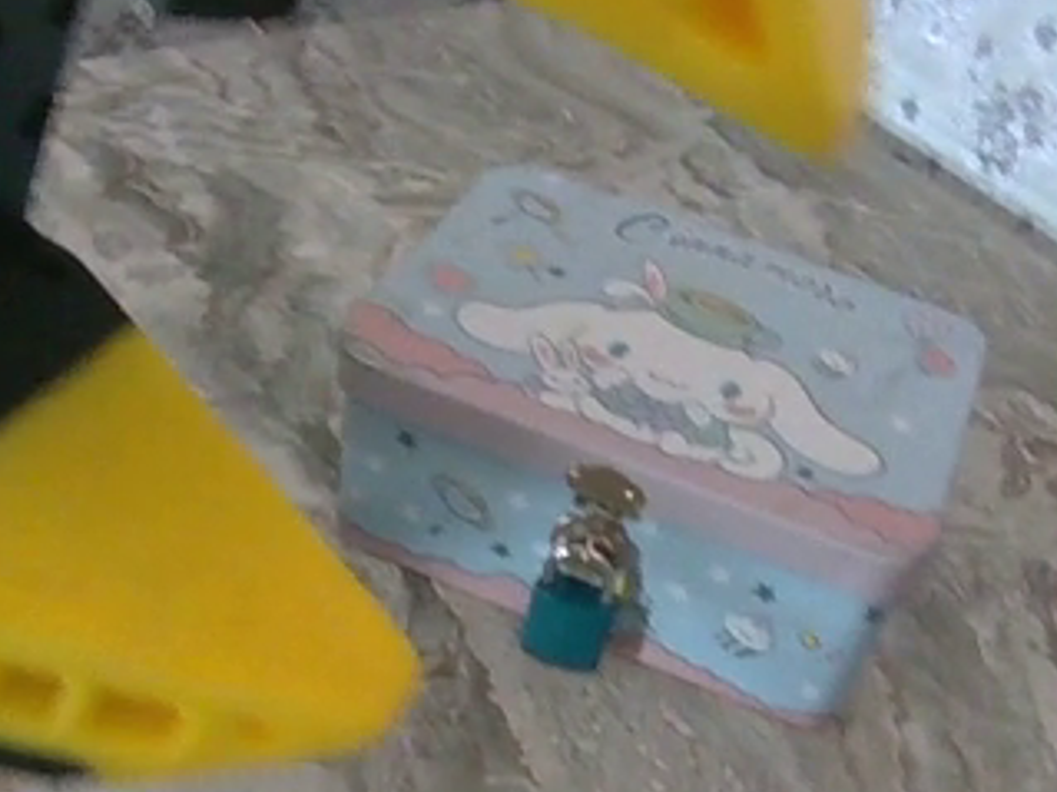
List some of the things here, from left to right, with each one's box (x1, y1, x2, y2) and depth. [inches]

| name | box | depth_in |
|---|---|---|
| blue pink tin box | [341, 169, 984, 722] | 13.9 |
| teal padlock | [520, 464, 646, 673] | 14.6 |

